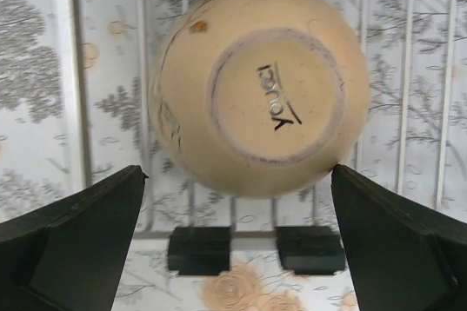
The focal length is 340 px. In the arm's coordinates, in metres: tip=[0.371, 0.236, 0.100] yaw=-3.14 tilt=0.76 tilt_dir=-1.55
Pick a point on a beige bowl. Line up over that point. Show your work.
Beige bowl: pixel (259, 95)
Spot straight below the gripper: (236, 173)
Offset right in the picture ≈ 0.009 m
Offset up in the picture ≈ 0.034 m
Picture right, in the arm's axes = (cos(yaw), sin(yaw)) = (cos(-3.14), sin(-3.14)) = (-1.000, -0.002)
Picture up, in the arm's axes = (-sin(yaw), cos(yaw)) = (0.002, -1.000)
Move = offset right × picture right + offset up × picture up = 0.009 × (-1.000, -0.002) + 0.034 × (0.002, -1.000) = (-0.009, -0.034) m
New position = tip + move = (0.371, 0.236) + (-0.009, -0.034) = (0.362, 0.202) m
Length of the move = √((-0.009)² + (-0.034)²) = 0.035 m
Lined up already (within 0.02 m)? 0.035 ≥ 0.02, so no
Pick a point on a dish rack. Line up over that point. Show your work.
Dish rack: pixel (149, 238)
Spot straight below the gripper: (236, 173)
Offset right in the picture ≈ -0.064 m
Offset up in the picture ≈ -0.069 m
Picture right, in the arm's axes = (cos(yaw), sin(yaw)) = (cos(-3.14), sin(-3.14)) = (-1.000, -0.002)
Picture up, in the arm's axes = (-sin(yaw), cos(yaw)) = (0.002, -1.000)
Move = offset right × picture right + offset up × picture up = -0.064 × (-1.000, -0.002) + (-0.069) × (0.002, -1.000) = (0.064, 0.069) m
New position = tip + move = (0.371, 0.236) + (0.064, 0.069) = (0.435, 0.305) m
Length of the move = √(0.064² + 0.069²) = 0.094 m
Lined up already (within 0.02 m)? 0.094 ≥ 0.02, so no
